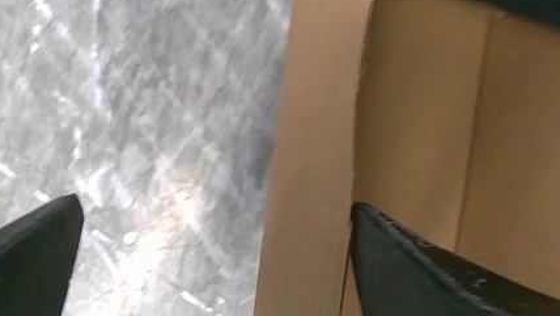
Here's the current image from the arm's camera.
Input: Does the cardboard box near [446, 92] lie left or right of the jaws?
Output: Right.
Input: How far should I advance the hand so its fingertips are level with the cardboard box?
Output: 83 millimeters.
